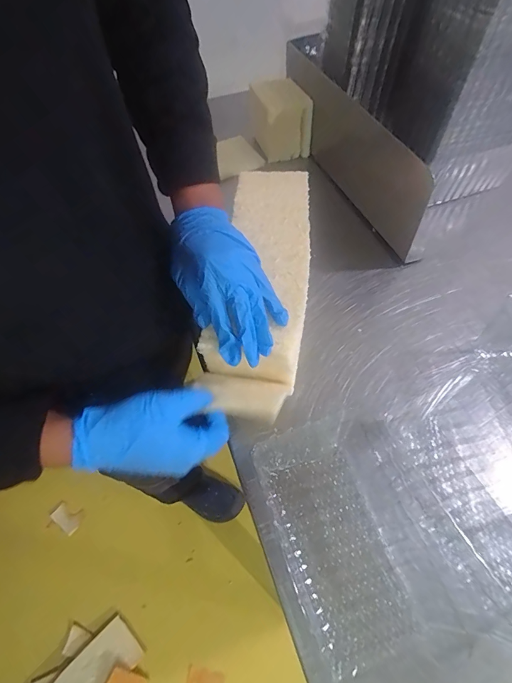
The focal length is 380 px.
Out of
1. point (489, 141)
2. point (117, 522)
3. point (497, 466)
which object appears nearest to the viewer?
point (497, 466)

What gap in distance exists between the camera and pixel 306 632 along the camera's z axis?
0.335m

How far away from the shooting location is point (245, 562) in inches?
42.15

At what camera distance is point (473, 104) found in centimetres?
50.5

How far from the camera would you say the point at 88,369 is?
0.370 m

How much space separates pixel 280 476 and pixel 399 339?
241 millimetres

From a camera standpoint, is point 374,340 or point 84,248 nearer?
point 84,248

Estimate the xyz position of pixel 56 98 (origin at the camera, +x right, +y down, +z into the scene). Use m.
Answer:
(-0.180, -0.218, 0.337)

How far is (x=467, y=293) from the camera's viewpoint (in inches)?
21.41

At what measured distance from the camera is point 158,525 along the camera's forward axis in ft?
3.725

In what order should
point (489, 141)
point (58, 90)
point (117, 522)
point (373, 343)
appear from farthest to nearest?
point (117, 522), point (489, 141), point (373, 343), point (58, 90)

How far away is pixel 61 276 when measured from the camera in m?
0.370

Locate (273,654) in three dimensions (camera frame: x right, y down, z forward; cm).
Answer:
(4.6, 79.7, 95.6)

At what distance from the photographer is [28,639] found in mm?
975

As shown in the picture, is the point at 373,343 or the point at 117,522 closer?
the point at 373,343

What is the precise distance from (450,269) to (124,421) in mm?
515

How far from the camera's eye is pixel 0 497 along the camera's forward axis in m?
1.115

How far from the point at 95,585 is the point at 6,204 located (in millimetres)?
1107

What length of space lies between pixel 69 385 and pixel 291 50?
0.659m

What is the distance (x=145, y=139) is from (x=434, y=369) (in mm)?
421

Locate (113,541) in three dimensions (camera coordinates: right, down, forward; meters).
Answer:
(-0.423, 0.593, 1.113)

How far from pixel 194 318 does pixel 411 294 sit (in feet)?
1.077

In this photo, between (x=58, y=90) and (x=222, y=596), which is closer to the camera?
(x=58, y=90)
